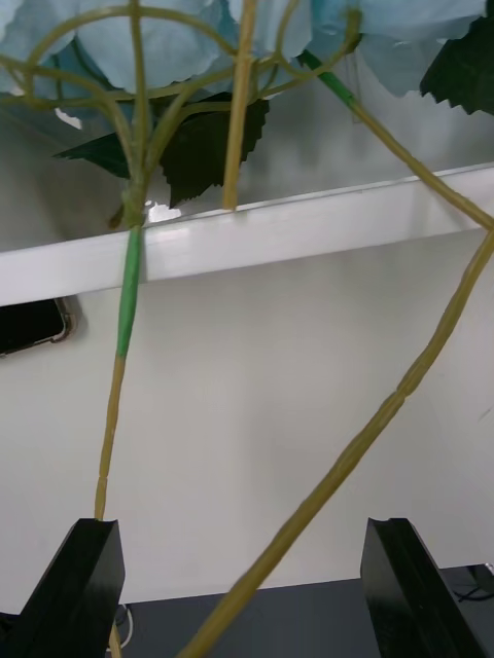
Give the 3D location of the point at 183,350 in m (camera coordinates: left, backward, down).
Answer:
(0.036, -0.239, 0.012)

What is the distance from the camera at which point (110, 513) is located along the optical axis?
10.38 inches

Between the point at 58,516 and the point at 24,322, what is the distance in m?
0.135

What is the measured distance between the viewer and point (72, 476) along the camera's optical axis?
0.260 m

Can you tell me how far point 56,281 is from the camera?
0.368ft

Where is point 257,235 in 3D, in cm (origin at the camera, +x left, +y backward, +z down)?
(-0.3, -10.8, -2.5)

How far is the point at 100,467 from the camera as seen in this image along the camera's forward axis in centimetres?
25.6

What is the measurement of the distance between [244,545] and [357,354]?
146mm

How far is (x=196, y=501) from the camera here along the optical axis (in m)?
0.258

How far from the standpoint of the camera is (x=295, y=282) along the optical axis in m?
0.228

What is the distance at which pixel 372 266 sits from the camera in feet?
0.735

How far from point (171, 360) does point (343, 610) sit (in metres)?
0.208

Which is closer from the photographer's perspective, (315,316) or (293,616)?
(315,316)

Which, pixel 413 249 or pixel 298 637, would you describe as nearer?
pixel 413 249

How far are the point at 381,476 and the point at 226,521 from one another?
0.102m

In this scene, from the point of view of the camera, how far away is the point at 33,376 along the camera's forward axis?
0.247 metres

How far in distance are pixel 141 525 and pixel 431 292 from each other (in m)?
0.232

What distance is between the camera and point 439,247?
0.220 m

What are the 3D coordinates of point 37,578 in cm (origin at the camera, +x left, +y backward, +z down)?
(14.4, -27.7, 17.4)

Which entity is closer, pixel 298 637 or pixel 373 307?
pixel 373 307
